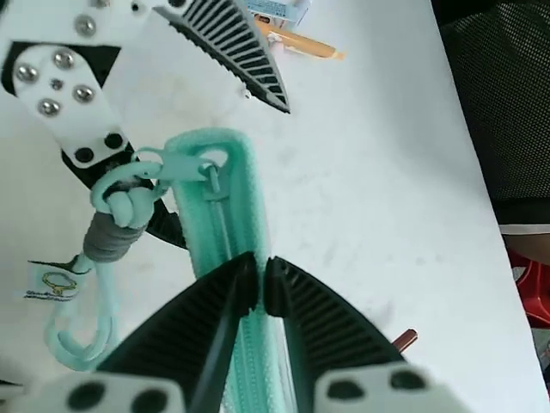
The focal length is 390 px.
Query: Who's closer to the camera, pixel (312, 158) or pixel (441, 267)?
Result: It's pixel (312, 158).
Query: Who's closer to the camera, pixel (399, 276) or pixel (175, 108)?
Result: It's pixel (175, 108).
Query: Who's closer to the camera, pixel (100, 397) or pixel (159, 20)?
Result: It's pixel (100, 397).
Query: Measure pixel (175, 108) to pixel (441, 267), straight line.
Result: It comes to 32.0 cm.
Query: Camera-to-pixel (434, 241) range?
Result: About 42.8 cm from the camera.
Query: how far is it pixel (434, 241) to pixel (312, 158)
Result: It comes to 17.6 cm.
